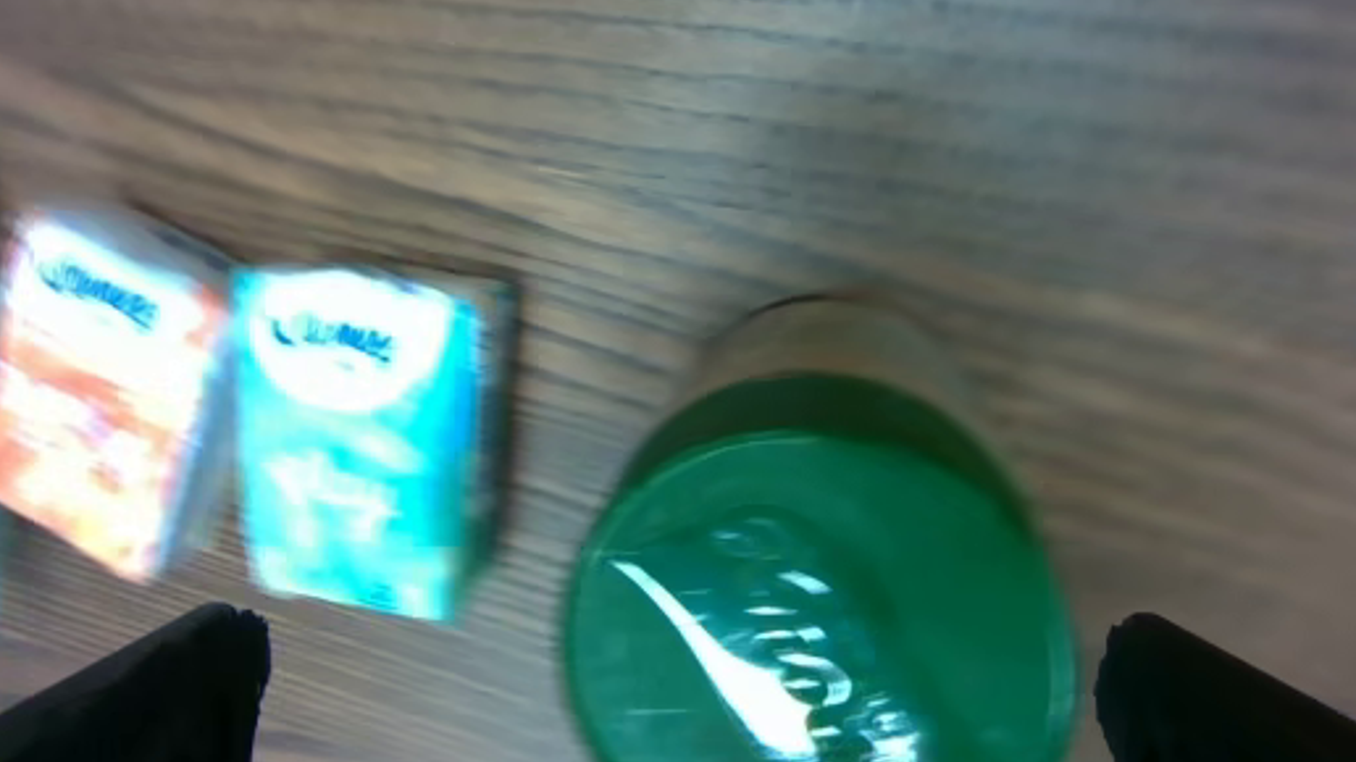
**how wide would u say the teal tissue pack @ [366, 500] is
Use cm. A rough figure will do.**
5

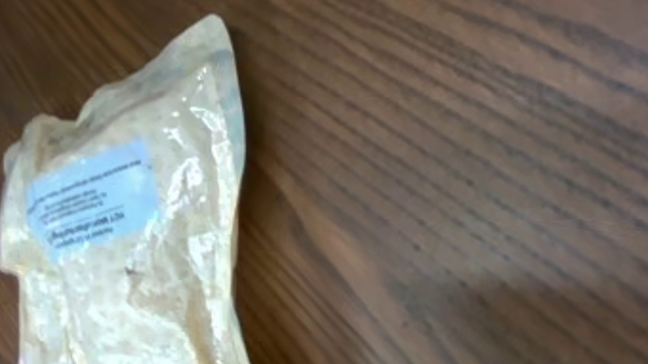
**how wide would u say the white label @ [92, 202] is
Use cm. A rough figure will do.**
3

